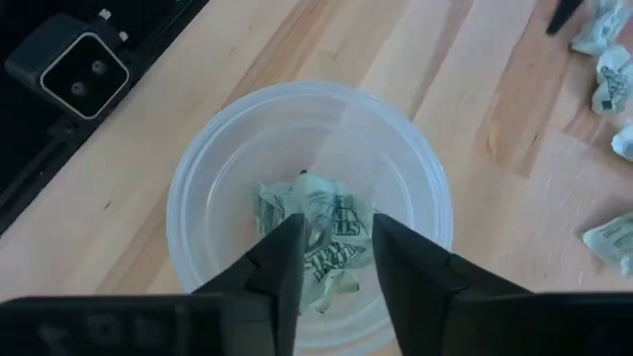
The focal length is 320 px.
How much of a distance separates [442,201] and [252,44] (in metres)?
0.190

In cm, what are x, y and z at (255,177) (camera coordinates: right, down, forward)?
(-3.2, 0.1, 17.9)

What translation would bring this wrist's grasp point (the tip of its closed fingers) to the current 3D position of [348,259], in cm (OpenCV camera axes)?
(0.5, 1.8, 3.3)

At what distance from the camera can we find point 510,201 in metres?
0.211

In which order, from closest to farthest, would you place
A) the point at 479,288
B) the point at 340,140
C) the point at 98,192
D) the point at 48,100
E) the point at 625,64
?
the point at 479,288, the point at 340,140, the point at 48,100, the point at 98,192, the point at 625,64

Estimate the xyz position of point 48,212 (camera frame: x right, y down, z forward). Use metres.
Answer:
(-0.165, 0.022, 0.200)

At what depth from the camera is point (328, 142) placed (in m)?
0.163

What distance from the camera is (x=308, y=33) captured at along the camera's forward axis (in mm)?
250

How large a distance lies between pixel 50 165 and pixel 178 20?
13.8 centimetres

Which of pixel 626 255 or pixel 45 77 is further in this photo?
pixel 626 255

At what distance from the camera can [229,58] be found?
0.240m

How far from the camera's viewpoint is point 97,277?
0.619 ft

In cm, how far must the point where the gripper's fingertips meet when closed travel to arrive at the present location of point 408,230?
2.5

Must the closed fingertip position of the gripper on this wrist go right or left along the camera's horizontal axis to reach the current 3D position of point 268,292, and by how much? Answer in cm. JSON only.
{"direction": "left", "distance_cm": 1.9}

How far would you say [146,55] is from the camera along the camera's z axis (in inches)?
9.26

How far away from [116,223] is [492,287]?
209 millimetres

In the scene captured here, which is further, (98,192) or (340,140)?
(98,192)

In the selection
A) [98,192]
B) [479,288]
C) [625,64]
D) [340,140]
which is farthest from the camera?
[625,64]

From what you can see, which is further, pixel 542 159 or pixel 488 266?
pixel 542 159

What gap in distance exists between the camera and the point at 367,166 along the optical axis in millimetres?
162

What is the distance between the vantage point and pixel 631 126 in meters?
0.228

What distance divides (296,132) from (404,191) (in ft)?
0.189

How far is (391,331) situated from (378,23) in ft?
0.751

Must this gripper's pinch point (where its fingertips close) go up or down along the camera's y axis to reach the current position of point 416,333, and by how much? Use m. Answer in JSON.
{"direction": "down", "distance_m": 0.018}

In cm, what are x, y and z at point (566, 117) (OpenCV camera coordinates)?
(18.4, -4.3, 23.2)

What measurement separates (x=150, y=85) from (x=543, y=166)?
28.1 cm

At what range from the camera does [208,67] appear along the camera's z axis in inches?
9.34
